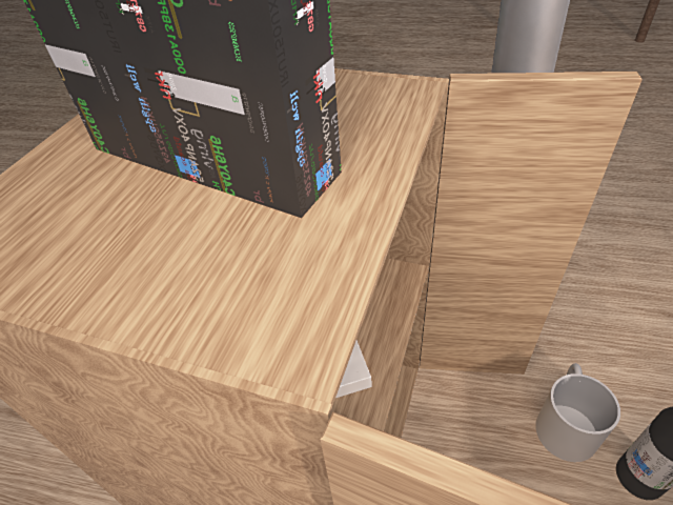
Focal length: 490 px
Find the depth of the mug at (582, 411). (Unit: millimeters) Answer: 716 mm.
Taking depth into account, what's the distance between the surface at (3, 7) and the mug at (582, 411), in millimeters? Answer: 2679 mm.
What's nearer the camera in this picture, the surface at (3, 7) or the surface at (166, 172)? Answer: The surface at (166, 172).
The surface at (654, 433) — depth, in millimeters? Answer: 569 mm.
how far apart the surface at (166, 172) and the surface at (654, 433)
(Unit: millimeters) Answer: 599 mm.
